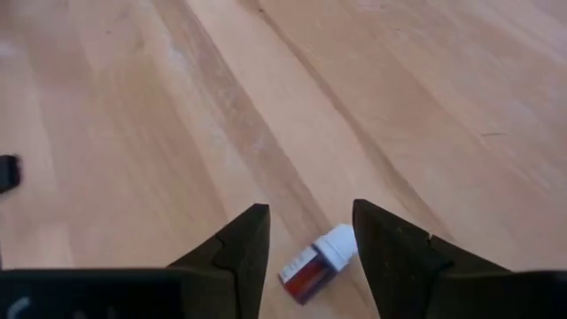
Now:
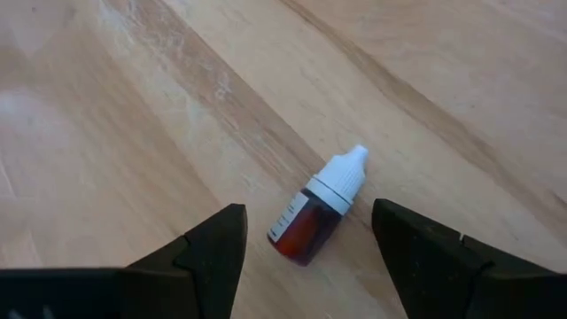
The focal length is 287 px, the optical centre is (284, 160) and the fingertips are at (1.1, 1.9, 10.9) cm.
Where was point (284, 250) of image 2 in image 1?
[290, 290]
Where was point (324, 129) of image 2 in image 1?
[335, 199]
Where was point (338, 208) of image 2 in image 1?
[336, 265]
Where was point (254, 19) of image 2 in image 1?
[295, 95]
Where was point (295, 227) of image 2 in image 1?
[302, 274]
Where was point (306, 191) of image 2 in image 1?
[314, 247]
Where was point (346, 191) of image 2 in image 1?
[345, 253]
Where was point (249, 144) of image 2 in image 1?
[272, 195]
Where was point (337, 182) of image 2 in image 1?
[340, 244]
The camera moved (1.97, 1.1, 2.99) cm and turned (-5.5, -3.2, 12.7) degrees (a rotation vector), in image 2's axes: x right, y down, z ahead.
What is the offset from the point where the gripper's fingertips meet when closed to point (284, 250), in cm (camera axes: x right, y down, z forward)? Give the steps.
In image 1: (290, 290)
Lens distortion: small
Without the rotation = (290, 290) rotated by (5.5, 3.2, -12.7) degrees = (330, 253)
Parallax in x = 330 − 284 = 46 px
Pixels from centre = 330 − 284 = 46 px
Depth = (focal length × move right − pixels from centre × move ahead) / parallax = (287 × 1.97 − 46 × 2.99) / 46 = (565.39 − 137.54) / 46 = 427.85 / 46 = 9.3 cm
Right of the camera = (x − centre x) × depth / focal length = (284 − 284) × 9.3 / 287 = 0.0 cm
Down from the camera = (y − centre y) × depth / focal length = (250 − 160) × 9.3 / 287 = 2.9 cm
Offset = (right, down, depth) − fingertips = (0.0, 2.9, 9.3) − (1.1, 1.9, 10.9) = (-1.1, 1.0, -1.6) cm
Is that point where the fingertips would close? yes
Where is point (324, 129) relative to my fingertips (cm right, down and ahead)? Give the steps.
In image 1: (335, 199)
Lens distortion: small
Without the rotation = (335, 199) rotated by (5.5, 3.2, -12.7) degrees = (356, 158)
Parallax in x = 356 − 324 = 32 px
Pixels from centre = 356 − 284 = 72 px
Depth = (focal length × move right − pixels from centre × move ahead) / parallax = (287 × 1.97 − 72 × 2.99) / 32 = (565.39 − 215.28) / 32 = 350.11 / 32 = 10.9 cm
Right of the camera = (x − centre x) × depth / focal length = (324 − 284) × 10.9 / 287 = 1.5 cm
Down from the camera = (y − centre y) × depth / focal length = (129 − 160) × 10.9 / 287 = -1.2 cm
Offset = (right, down, depth) − fingertips = (1.5, -1.2, 10.9) − (1.1, 1.9, 10.9) = (0.4, -3.1, 0.0) cm
Is that point where the fingertips would close? no
